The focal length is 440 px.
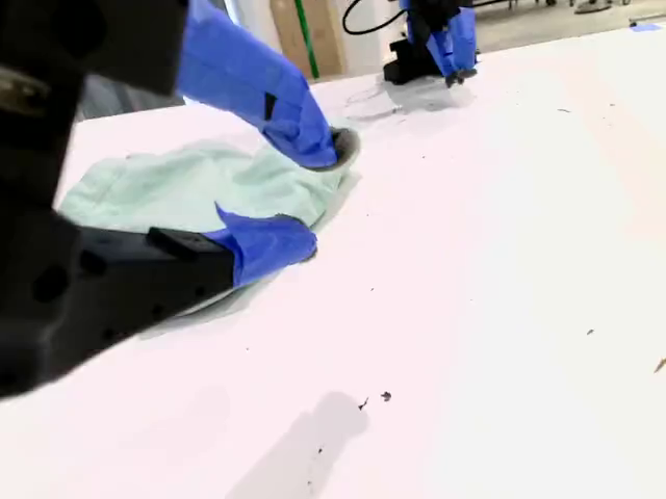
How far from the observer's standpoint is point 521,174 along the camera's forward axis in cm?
23.2

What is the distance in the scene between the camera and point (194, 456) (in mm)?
116

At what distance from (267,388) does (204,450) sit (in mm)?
23

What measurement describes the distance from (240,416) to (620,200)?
17.2 centimetres

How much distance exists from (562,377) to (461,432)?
0.031m

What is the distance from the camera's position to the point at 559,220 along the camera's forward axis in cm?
18.4

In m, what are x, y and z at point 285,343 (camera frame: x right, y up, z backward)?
(-0.023, -0.038, -0.148)

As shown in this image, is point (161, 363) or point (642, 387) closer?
point (642, 387)

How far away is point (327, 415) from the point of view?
0.392ft

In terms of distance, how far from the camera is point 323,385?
5.08 inches

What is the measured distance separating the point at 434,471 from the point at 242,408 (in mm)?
56

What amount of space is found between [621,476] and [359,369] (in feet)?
0.217

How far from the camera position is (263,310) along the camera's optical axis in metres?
0.167

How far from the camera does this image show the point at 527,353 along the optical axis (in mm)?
125

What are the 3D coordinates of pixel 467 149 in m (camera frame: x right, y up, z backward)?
(0.070, 0.063, -0.282)

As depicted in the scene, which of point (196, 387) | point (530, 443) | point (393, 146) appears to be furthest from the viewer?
point (393, 146)

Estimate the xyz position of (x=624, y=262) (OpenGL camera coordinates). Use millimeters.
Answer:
(90, -8, -153)

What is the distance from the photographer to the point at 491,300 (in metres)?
0.147

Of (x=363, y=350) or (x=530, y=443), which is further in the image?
(x=363, y=350)

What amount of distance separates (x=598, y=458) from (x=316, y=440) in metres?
0.063

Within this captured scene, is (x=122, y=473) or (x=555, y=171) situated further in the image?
(x=555, y=171)

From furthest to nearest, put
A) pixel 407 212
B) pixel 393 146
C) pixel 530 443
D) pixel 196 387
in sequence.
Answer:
pixel 393 146, pixel 407 212, pixel 196 387, pixel 530 443

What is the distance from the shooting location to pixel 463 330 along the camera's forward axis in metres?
0.138
